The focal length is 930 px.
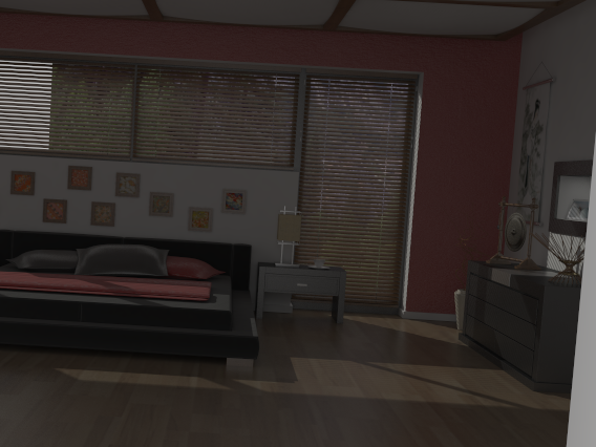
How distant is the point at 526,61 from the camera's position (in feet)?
26.1

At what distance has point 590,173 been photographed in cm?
635

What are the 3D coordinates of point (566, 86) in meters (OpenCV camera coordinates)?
(1.92, -0.98, 6.98)

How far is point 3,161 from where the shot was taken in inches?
304

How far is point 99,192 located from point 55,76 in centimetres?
115

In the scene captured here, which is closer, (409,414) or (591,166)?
(409,414)

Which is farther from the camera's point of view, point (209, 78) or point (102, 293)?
point (209, 78)

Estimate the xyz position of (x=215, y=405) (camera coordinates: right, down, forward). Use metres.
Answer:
(-0.40, 0.89, 4.49)

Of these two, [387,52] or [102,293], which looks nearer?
[102,293]

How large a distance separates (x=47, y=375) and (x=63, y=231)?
10.1 feet

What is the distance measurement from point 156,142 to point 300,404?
13.0ft

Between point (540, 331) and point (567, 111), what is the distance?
6.92 ft

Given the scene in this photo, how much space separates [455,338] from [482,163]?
66.8 inches

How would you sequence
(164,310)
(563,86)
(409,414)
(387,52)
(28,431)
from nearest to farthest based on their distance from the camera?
(28,431) → (409,414) → (164,310) → (563,86) → (387,52)

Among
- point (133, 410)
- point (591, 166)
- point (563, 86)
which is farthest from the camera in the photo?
point (563, 86)

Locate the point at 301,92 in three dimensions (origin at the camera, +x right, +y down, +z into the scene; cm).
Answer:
(3, -113, 819)

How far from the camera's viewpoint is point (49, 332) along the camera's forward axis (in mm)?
5380

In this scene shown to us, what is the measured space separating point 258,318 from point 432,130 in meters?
2.20

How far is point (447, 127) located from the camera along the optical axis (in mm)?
8082

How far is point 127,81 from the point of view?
26.4 feet

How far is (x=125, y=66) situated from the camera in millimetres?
8022

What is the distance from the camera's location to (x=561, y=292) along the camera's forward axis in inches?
214

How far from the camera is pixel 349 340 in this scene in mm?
6742
